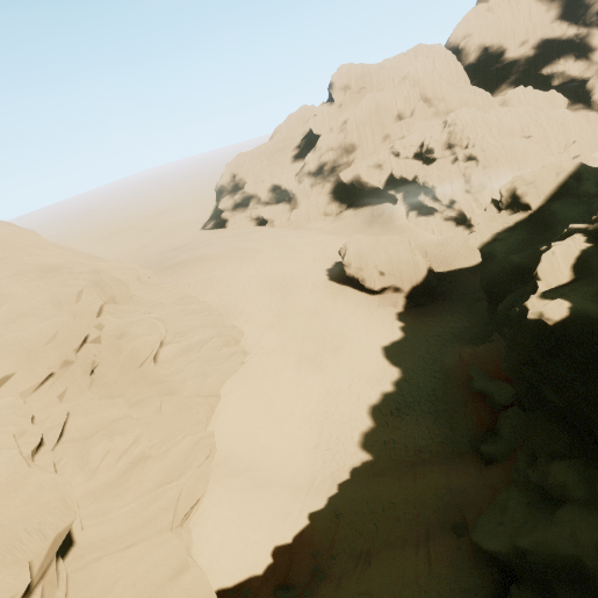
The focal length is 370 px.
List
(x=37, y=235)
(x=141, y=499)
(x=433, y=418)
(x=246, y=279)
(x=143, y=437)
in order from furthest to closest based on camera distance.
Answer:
(x=246, y=279) → (x=37, y=235) → (x=433, y=418) → (x=143, y=437) → (x=141, y=499)

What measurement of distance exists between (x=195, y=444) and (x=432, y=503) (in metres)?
11.4

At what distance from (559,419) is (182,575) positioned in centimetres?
1423

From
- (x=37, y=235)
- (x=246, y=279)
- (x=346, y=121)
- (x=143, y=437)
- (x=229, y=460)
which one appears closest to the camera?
(x=143, y=437)

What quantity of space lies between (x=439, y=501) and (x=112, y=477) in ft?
47.5

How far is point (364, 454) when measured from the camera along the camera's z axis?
22.0 metres

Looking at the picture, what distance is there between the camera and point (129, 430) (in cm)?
1554

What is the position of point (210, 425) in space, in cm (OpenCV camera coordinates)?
(-499, 707, 2098)

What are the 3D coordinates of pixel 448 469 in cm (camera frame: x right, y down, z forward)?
(779, 888, 2010)

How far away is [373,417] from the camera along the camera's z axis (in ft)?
81.6

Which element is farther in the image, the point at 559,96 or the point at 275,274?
the point at 559,96

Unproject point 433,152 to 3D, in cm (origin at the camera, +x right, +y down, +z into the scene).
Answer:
(2114, -2319, 5859)

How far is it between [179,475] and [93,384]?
553cm

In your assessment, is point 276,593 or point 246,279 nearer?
point 276,593

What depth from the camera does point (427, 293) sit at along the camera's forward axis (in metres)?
38.5

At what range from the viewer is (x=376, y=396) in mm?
26497

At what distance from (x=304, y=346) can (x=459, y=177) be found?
37.1 meters

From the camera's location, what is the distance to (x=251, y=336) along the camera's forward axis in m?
31.9

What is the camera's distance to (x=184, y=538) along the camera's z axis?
46.0 ft

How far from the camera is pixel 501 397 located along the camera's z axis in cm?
2223

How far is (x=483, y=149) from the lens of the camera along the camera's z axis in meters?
51.2

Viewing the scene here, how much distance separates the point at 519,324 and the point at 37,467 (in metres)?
18.3
